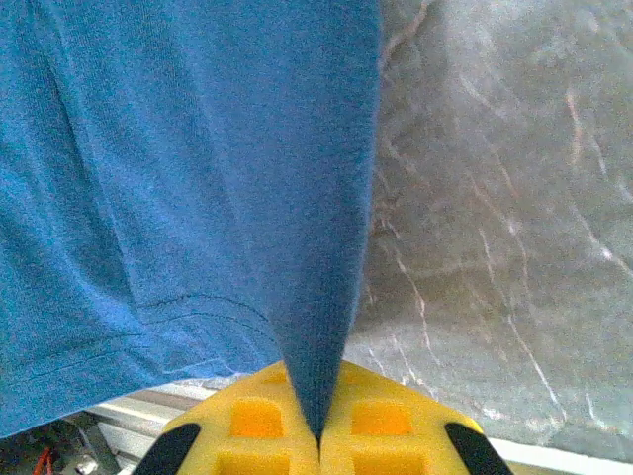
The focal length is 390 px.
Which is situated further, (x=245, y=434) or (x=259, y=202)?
(x=259, y=202)

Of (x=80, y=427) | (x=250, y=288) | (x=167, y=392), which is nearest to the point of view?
(x=250, y=288)

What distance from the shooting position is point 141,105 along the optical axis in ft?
0.38

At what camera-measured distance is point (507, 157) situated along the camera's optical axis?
80 millimetres

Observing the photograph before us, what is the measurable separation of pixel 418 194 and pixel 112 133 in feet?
0.32

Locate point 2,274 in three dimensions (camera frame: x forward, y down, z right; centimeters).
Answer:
(15.8, 1.7, -13.1)

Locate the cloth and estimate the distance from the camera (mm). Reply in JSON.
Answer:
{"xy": [199, 168], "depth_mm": 116}

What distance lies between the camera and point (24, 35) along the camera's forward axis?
12.4cm

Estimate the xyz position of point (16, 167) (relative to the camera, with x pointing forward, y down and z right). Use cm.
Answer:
(14.9, -2.6, -11.8)

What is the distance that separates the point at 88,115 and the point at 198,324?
79mm

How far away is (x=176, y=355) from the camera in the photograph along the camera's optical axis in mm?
151

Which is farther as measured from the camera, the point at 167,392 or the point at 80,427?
the point at 80,427

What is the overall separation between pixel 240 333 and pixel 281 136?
73 mm

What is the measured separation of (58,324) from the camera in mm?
162

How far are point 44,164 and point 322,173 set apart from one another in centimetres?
10.7

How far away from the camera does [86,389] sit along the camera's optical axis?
164 millimetres

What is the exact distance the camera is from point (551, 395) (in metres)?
0.10

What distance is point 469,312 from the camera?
0.10m
